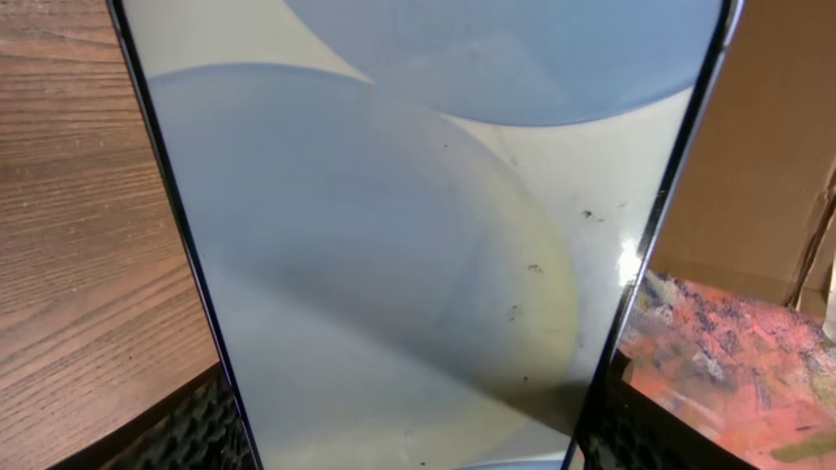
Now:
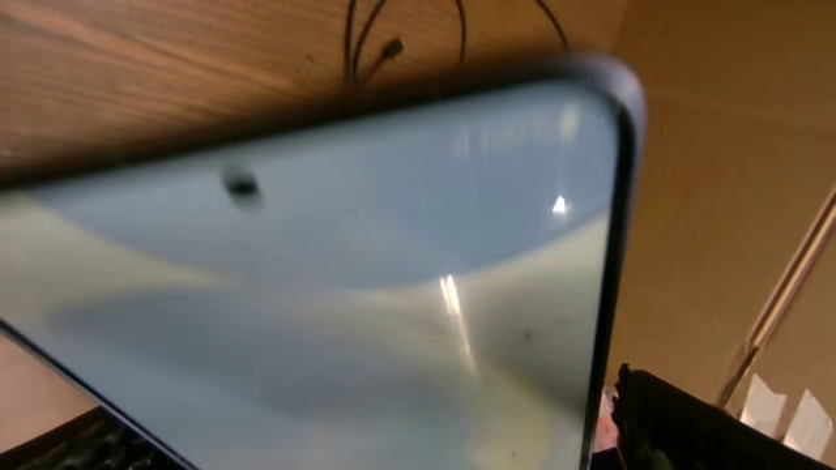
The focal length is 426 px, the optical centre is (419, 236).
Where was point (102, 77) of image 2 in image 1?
[48, 88]
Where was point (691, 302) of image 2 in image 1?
[752, 163]
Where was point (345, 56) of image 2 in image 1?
out of view
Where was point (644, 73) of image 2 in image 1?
out of view
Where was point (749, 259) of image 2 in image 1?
[812, 96]
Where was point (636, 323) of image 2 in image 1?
[694, 202]
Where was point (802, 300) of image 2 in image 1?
out of view
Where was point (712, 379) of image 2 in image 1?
[792, 239]
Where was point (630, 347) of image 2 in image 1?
[692, 230]
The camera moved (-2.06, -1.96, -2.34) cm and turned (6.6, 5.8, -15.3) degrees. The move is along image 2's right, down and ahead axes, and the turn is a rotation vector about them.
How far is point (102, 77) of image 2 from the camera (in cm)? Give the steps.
Same point in image 1: (48, 88)
Lens distortion: small
Without the rotation = (48, 88) rotated by (-6.6, -5.8, 15.3) degrees = (36, 29)
Disparity in x = 36 - 102 = -66 px
Pixels from centre = 36 - 419 = -383 px
Depth = (focal length · move right - pixels from centre · move ahead) / disparity = (426 · (-2.06) - (-383) · (-2.34)) / (-66) = (-877.56 - 896.22) / (-66) = -1773.78 / (-66) = 26.9 cm
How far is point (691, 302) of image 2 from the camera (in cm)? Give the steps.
Same point in image 1: (752, 163)
Lens distortion: small
Without the rotation = (752, 163) rotated by (-6.6, -5.8, 15.3) degrees = (688, 294)
Disparity in y = 294 - 302 = -8 px, too small to triangulate
Depth by eye ≈ 84.0 cm
